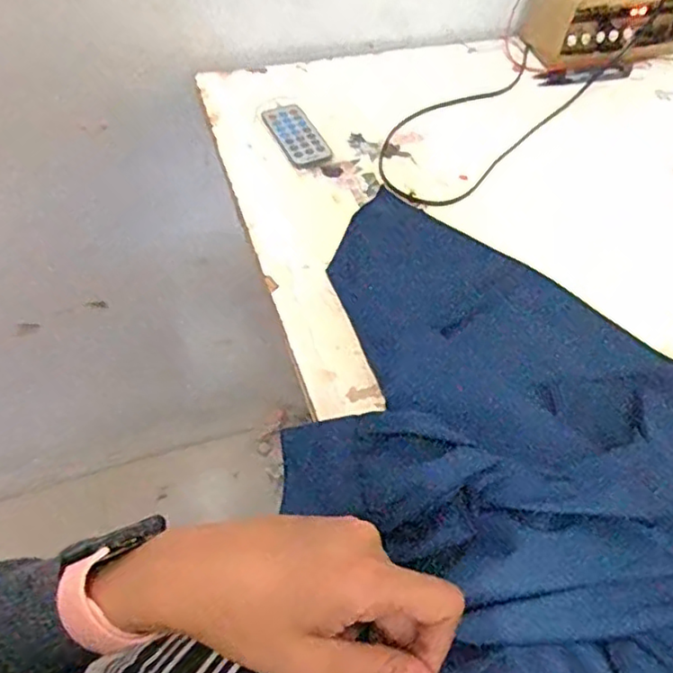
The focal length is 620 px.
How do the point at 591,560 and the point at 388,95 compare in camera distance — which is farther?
the point at 388,95

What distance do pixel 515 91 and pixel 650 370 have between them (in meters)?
0.358

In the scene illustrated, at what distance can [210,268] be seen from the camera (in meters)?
0.908

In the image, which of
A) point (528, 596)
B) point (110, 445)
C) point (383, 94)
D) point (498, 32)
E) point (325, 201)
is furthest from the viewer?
point (110, 445)

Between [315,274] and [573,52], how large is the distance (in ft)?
1.357

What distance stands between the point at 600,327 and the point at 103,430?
0.871m

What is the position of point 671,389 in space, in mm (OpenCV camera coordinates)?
(244, 38, 434)

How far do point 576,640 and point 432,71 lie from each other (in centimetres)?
56.7

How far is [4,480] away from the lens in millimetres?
1090

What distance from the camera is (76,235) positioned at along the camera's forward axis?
2.656 ft

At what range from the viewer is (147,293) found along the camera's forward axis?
89.9cm

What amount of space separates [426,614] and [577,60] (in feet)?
2.072

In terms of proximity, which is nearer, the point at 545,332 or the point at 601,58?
the point at 545,332

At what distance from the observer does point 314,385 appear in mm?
447

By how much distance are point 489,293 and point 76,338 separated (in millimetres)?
648

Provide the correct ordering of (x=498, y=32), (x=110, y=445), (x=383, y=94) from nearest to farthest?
(x=383, y=94), (x=498, y=32), (x=110, y=445)

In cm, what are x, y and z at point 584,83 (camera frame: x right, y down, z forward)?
(26.7, -27.2, 65.7)

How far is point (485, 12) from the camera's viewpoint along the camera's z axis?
698mm

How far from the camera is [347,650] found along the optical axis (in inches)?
10.42

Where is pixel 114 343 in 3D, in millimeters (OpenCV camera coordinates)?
(-324, 11, 947)

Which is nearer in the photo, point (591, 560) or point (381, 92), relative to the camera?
point (591, 560)

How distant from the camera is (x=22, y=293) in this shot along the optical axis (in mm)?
844

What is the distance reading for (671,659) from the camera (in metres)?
0.310
